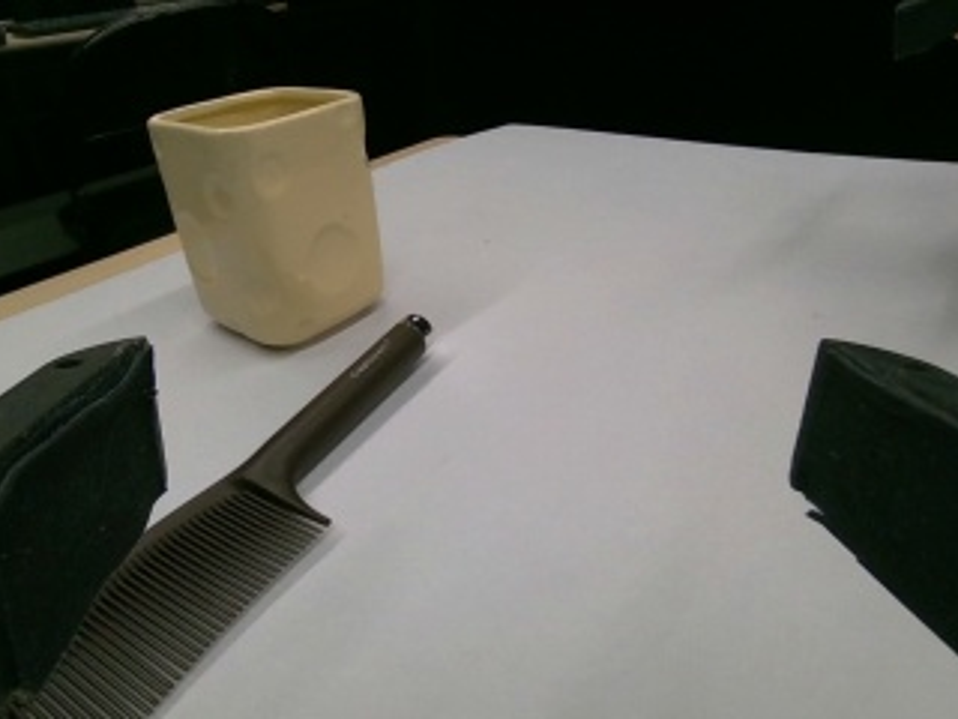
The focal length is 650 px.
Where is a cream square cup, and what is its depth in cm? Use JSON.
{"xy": [261, 151], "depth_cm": 27.1}
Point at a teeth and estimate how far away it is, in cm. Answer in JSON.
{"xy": [190, 579], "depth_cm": 19.9}
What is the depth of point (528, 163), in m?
0.575
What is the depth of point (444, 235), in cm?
44.3
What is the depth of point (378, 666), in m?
0.177
